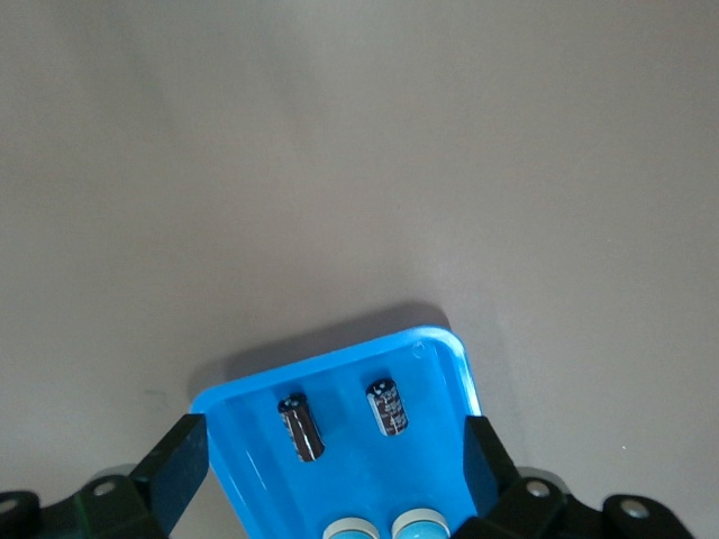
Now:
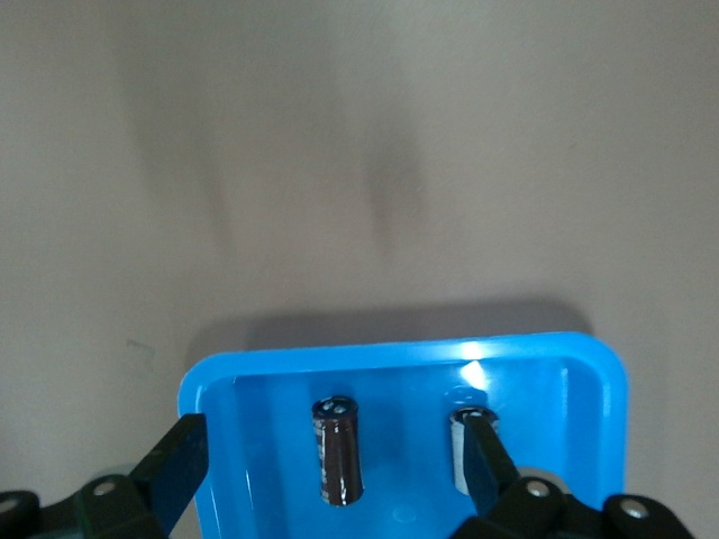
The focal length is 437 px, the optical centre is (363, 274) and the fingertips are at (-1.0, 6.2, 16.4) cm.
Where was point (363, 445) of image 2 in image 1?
[317, 420]
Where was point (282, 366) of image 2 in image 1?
[250, 389]
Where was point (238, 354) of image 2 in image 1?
[222, 385]
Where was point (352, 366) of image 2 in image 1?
[298, 375]
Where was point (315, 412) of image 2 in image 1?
[279, 409]
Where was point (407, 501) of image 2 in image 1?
[357, 447]
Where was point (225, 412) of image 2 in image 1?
[224, 425]
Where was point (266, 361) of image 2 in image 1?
[241, 385]
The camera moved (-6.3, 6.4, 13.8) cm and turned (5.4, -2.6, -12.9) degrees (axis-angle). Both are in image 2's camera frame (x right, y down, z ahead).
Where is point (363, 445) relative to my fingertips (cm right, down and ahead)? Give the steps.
Match in image 1: (317, 420)
Lens distortion: small
Without the rotation = (317, 420) rotated by (-5.4, 2.6, 12.9) degrees = (299, 454)
Parallax in x = 299 - 363 = -64 px
Pixels from centre = 299 - 363 = -64 px
Depth = (focal length * move right - pixels from centre * move ahead) / parallax = (437 * (-6.3) - (-64) * 13.8) / (-64) = (-2753.1 - (-883.2)) / (-64) = -1869.9 / (-64) = 29.2 cm
Right of the camera = (x - centre x) * depth / focal length = (363 - 363) * 29.2 / 437 = 0.0 cm
Down from the camera = (y - centre y) * depth / focal length = (445 - 274) * 29.2 / 437 = 11.4 cm
From the fingertips = (right, down, depth) - fingertips = (0.0, 11.4, 29.2) - (-1.0, 6.2, 16.4) = (1.0, 5.2, 12.8) cm
Between the fingers? no
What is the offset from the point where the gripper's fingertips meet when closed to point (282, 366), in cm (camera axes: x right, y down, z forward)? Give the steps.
Match in image 1: (250, 389)
Lens distortion: small
Without the rotation = (250, 389) rotated by (-5.4, 2.6, 12.9) degrees = (240, 406)
Parallax in x = 240 - 282 = -42 px
Pixels from centre = 240 - 363 = -123 px
Depth = (focal length * move right - pixels from centre * move ahead) / parallax = (437 * (-6.3) - (-123) * 13.8) / (-42) = (-2753.1 - (-1697.4)) / (-42) = -1055.7 / (-42) = 25.1 cm
Right of the camera = (x - centre x) * depth / focal length = (282 - 363) * 25.1 / 437 = -4.7 cm
Down from the camera = (y - centre y) * depth / focal length = (366 - 274) * 25.1 / 437 = 5.3 cm
From the fingertips = (right, down, depth) - fingertips = (-4.7, 5.3, 25.1) - (-1.0, 6.2, 16.4) = (-3.7, -0.9, 8.7) cm
Between the fingers? no
